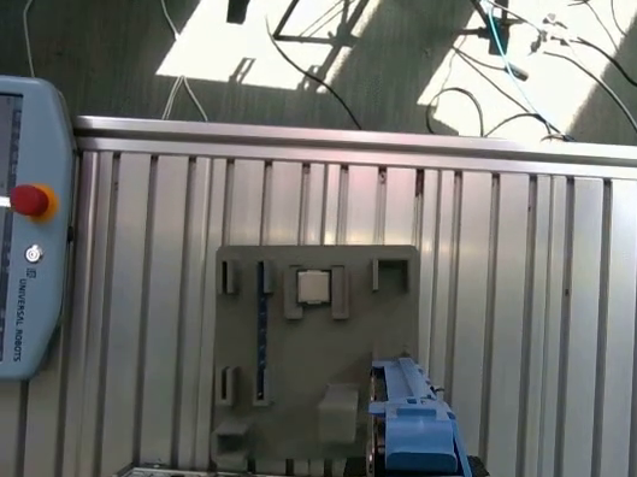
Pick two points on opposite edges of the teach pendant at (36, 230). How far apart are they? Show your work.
True size ≈ 28.8 cm
Edges: (36, 80), (36, 372)
Size in pixels = 372 − 80 = 292 px
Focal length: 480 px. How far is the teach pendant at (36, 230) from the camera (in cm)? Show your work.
Depth = focal length × true size / size in pixels = 480 × 28.8 / 292 = 47.3 cm
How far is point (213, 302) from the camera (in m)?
0.50
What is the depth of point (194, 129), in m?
0.50
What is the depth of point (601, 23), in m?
1.38
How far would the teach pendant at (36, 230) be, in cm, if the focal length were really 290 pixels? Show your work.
Depth = focal length × true size / size in pixels = 290 × 28.8 / 292 = 28.6 cm
